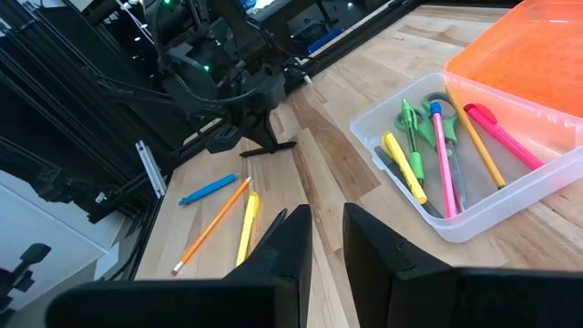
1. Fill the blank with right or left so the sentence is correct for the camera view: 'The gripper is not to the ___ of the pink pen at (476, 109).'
Right.
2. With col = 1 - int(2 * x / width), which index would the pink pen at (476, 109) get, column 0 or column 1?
Column 0.
